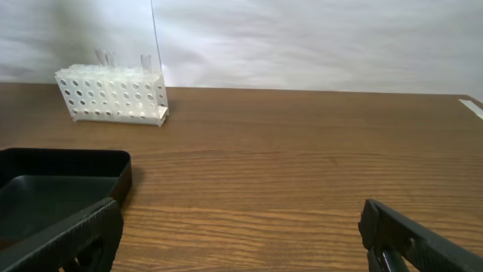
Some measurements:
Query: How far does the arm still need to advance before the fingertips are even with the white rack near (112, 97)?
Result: approx. 352 mm
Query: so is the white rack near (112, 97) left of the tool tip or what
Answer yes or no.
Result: yes
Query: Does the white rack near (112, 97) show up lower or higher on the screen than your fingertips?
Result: higher
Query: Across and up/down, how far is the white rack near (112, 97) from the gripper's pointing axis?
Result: left: 238 mm, then down: 72 mm
